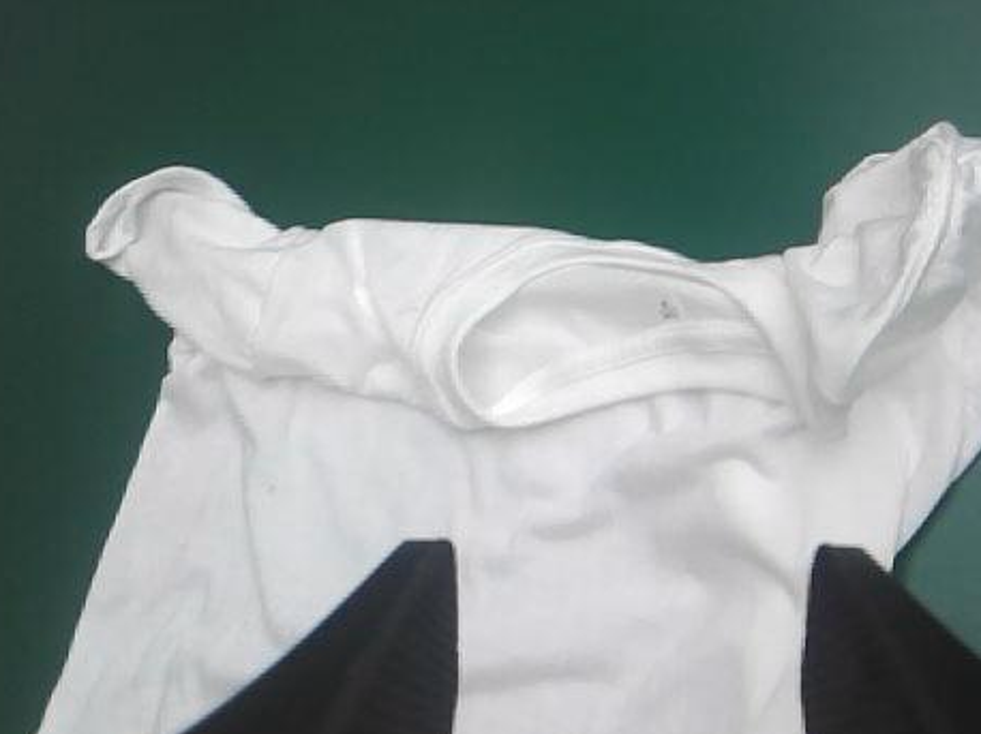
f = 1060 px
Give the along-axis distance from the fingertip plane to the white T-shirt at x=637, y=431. Approx. 265 millimeters
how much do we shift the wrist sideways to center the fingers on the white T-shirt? 5 millimeters right
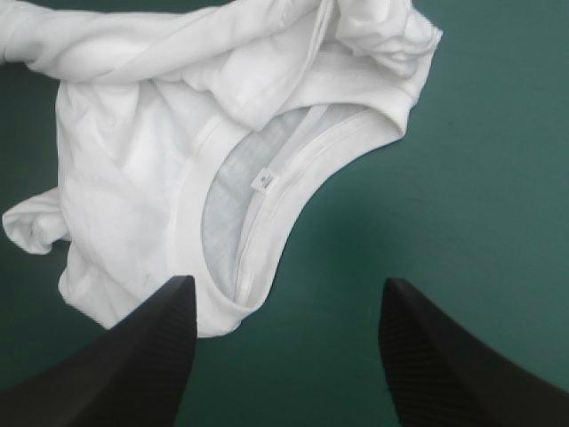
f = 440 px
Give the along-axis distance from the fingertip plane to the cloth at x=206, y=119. Approx. 191 millimeters
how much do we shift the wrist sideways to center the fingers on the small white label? 12 millimeters left
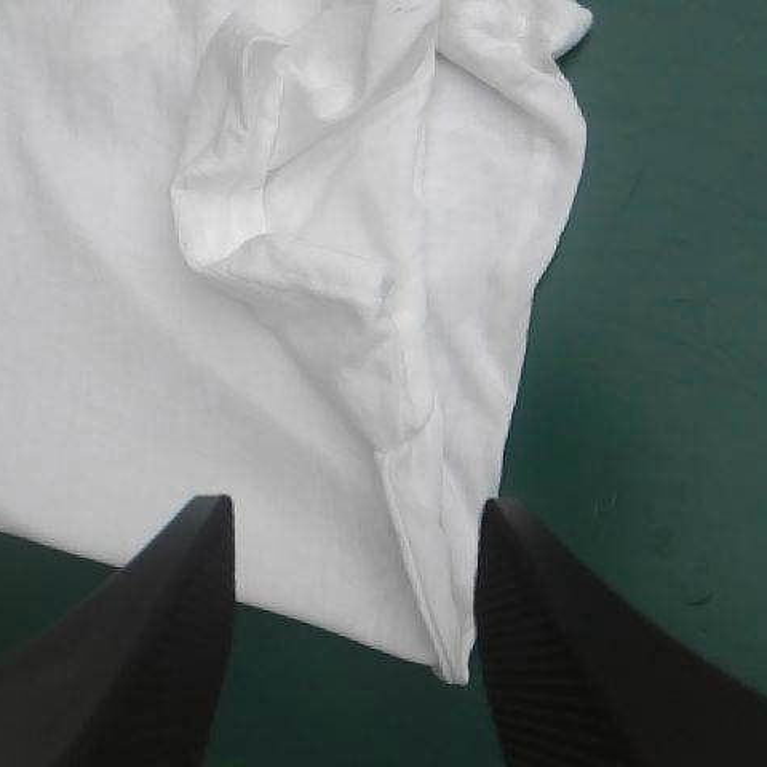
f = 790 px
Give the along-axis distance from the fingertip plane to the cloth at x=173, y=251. Approx. 203 millimeters
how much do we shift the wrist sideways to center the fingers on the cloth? 70 millimeters left
